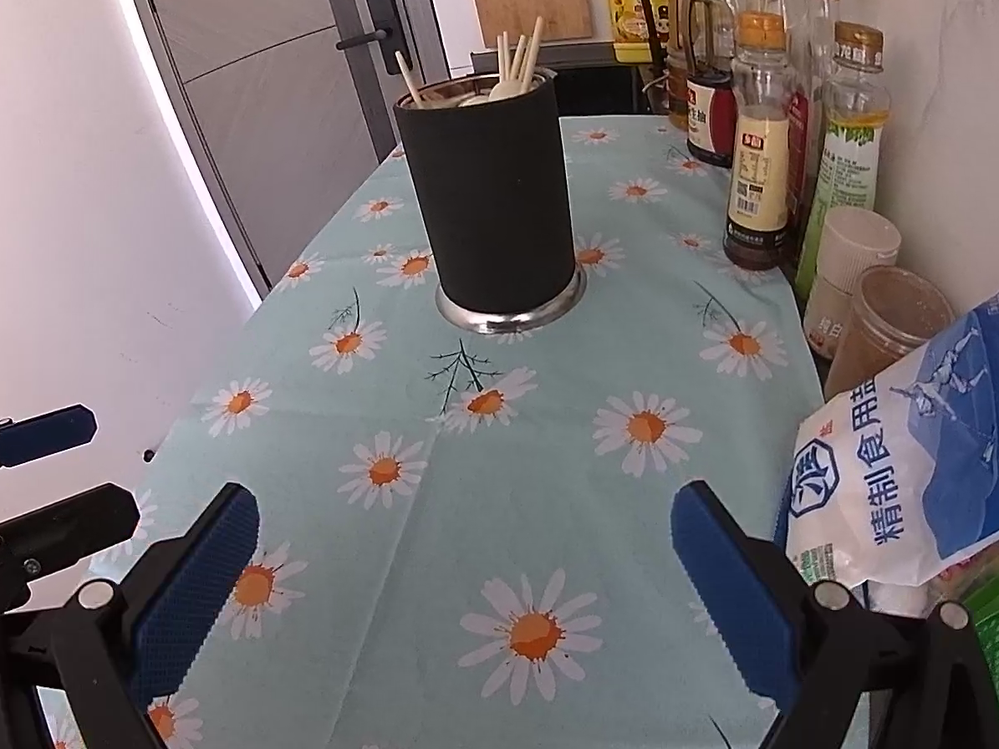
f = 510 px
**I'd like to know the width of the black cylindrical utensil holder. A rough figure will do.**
99 mm.

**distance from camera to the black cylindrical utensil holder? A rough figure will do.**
311 mm.

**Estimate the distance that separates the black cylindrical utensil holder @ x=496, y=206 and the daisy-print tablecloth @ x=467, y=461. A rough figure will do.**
156 mm.

